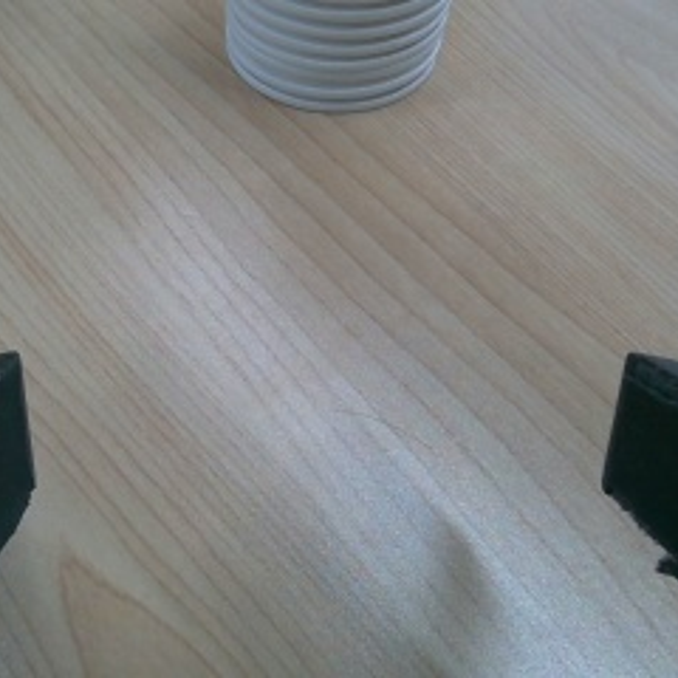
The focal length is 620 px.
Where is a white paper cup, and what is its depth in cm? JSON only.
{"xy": [334, 55], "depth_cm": 17.9}
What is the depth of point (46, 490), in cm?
13.8
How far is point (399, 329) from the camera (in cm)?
15.8
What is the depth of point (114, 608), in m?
0.126
